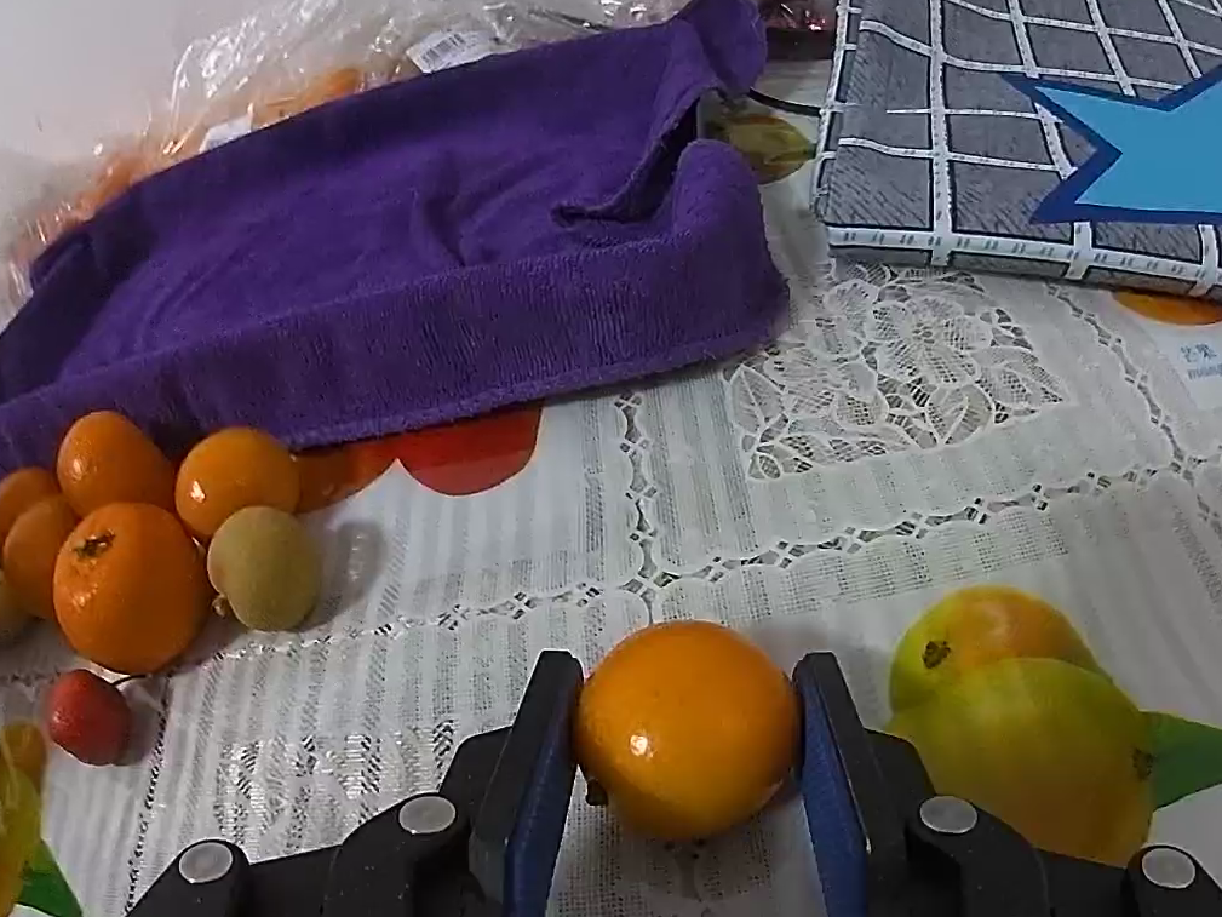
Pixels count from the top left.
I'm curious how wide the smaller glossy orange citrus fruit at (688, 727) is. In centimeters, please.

3.0 centimeters

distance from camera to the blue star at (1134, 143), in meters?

0.200 meters

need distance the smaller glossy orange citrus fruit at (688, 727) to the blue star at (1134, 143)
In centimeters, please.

23.6 centimeters

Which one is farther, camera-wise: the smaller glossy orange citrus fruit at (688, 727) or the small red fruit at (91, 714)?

The small red fruit

